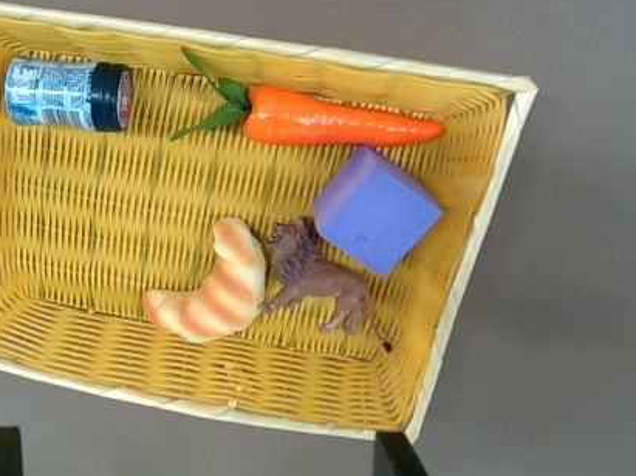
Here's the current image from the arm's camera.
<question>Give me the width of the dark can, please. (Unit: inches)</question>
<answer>1.6 inches</answer>
